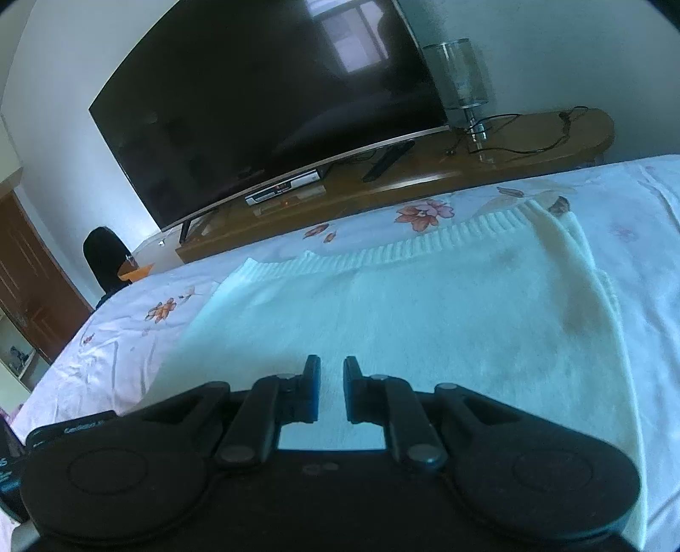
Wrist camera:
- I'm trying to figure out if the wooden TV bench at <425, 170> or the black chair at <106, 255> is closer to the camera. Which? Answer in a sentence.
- Of the two, the wooden TV bench at <425, 170> and the black chair at <106, 255>, the one nearest the camera is the wooden TV bench.
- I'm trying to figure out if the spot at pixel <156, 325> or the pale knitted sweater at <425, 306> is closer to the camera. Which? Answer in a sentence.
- Of the two, the spot at pixel <156, 325> and the pale knitted sweater at <425, 306>, the one nearest the camera is the pale knitted sweater at <425, 306>.
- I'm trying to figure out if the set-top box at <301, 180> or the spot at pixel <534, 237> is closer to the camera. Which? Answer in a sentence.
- Of the two, the set-top box at <301, 180> and the spot at pixel <534, 237>, the one nearest the camera is the spot at pixel <534, 237>.
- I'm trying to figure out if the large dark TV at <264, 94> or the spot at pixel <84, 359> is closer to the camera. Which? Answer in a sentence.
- Of the two, the large dark TV at <264, 94> and the spot at pixel <84, 359>, the one nearest the camera is the spot at pixel <84, 359>.
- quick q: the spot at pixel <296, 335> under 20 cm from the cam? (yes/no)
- No
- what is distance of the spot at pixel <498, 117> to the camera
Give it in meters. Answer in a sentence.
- In this image, the depth of the spot at pixel <498, 117> is roughly 0.748 m.
